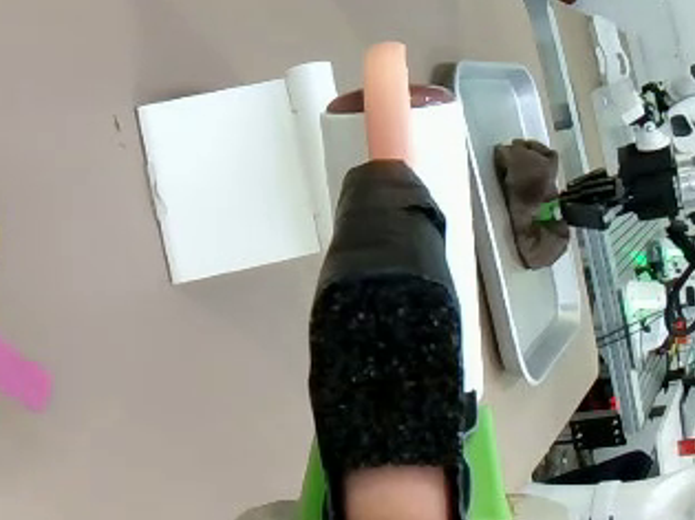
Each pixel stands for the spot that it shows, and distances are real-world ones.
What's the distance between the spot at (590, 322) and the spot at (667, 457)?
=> Straight line: 121.1 cm.
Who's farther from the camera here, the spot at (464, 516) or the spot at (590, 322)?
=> The farther one is the spot at (590, 322).
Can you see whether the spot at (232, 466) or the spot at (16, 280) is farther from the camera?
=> It's the spot at (232, 466).
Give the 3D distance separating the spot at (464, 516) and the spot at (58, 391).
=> The distance is about 30.9 cm.
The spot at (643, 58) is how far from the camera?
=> I'd say 345.7 cm.
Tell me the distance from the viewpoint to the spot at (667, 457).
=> Estimated at 212.8 cm.
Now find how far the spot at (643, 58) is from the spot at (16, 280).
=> Somewhere around 357.9 cm.
